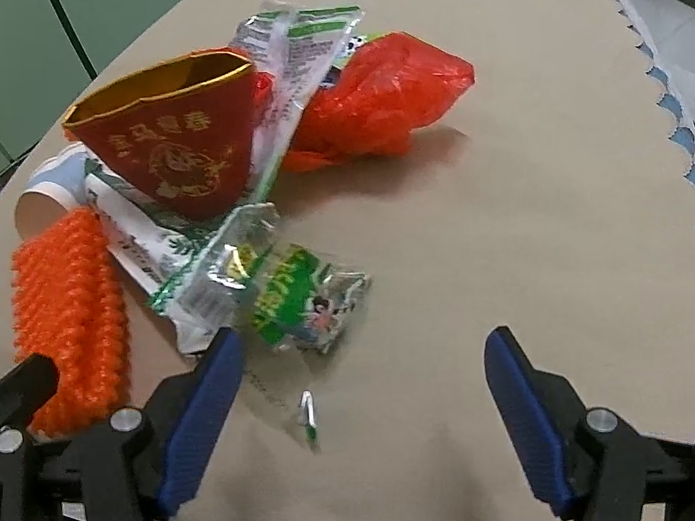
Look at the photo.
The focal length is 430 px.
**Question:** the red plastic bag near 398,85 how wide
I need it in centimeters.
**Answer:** 5.1

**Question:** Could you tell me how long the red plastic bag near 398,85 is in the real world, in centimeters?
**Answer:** 8.9

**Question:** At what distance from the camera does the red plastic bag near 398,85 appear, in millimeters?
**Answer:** 207

